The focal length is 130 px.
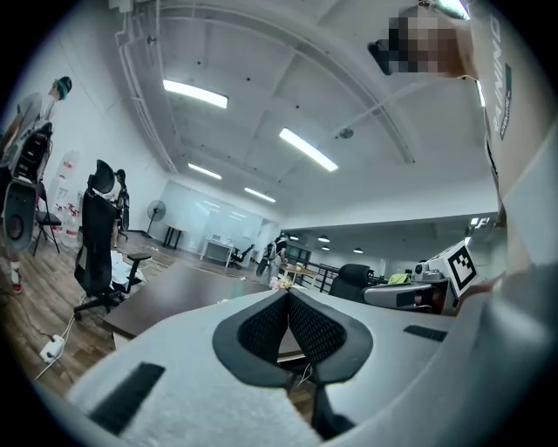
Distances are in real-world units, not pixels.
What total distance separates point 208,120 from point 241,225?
4.05 metres

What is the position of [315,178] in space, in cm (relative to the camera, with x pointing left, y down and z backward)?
(-107.6, -152.7, -429.6)

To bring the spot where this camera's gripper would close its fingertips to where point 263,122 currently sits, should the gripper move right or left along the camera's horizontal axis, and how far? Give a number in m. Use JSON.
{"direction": "left", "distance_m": 0.482}

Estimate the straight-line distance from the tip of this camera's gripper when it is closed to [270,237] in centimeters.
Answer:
618.8

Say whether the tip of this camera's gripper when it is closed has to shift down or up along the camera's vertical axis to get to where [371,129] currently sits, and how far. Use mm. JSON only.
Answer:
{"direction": "up", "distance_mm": 1868}

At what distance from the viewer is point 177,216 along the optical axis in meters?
4.41

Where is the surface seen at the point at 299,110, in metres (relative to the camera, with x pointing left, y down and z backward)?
(-0.319, -2.267, -2.161)

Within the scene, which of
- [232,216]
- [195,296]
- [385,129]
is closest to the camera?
[195,296]

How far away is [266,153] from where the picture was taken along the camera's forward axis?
150.06 inches

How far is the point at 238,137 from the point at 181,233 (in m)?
4.10

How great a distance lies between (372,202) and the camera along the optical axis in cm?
264.7

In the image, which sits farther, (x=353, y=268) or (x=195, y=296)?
(x=353, y=268)

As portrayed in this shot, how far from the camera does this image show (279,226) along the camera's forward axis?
21.162ft

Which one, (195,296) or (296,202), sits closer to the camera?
(195,296)

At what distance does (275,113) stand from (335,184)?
8.755ft

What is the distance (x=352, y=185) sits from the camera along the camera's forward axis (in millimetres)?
3303

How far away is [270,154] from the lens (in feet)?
12.45

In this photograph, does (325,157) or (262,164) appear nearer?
(325,157)

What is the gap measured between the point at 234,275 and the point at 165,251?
2.26m

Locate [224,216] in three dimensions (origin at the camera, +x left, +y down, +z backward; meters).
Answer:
(2.502, -0.309, -5.309)

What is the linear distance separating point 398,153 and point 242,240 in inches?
229.60

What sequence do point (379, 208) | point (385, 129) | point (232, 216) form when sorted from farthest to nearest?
point (232, 216) → point (379, 208) → point (385, 129)

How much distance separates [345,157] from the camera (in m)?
2.95

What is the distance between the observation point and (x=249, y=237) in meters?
5.71

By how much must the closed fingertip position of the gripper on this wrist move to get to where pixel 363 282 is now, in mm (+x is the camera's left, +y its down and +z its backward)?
(-627, 419, -801)

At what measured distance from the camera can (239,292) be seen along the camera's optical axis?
62.3 cm

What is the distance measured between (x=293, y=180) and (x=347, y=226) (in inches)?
104.54
